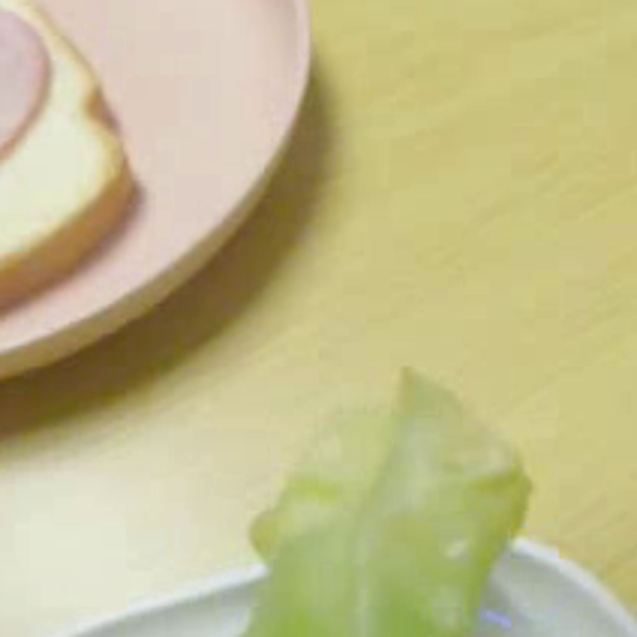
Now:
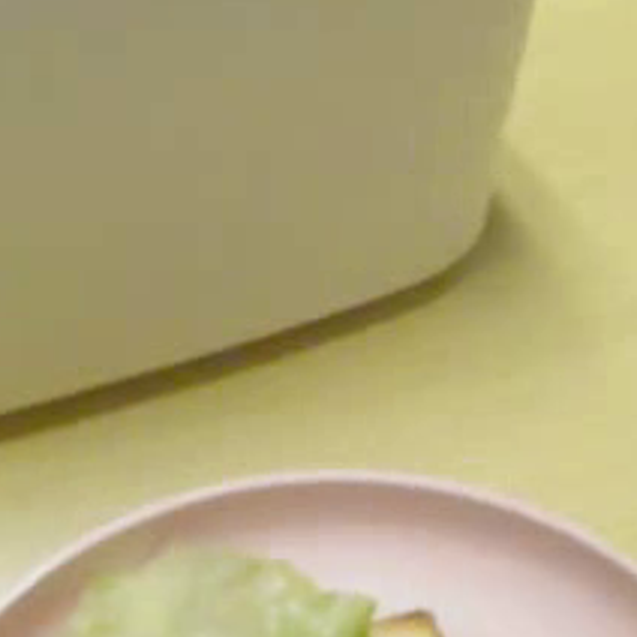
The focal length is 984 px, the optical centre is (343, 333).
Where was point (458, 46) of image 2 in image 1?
out of view
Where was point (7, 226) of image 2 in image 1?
out of view
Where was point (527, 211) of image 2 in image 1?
out of view
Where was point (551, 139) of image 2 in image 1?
out of view
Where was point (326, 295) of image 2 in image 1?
out of view
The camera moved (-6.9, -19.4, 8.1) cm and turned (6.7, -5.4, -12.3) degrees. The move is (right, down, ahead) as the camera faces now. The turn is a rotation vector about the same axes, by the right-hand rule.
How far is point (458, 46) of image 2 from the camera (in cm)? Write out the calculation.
Same point in image 1: out of view, so can't triangulate
Depth by eye ≈ 21.8 cm
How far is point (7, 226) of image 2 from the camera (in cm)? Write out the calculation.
Same point in image 1: out of view, so can't triangulate
Depth by eye ≈ 20.5 cm
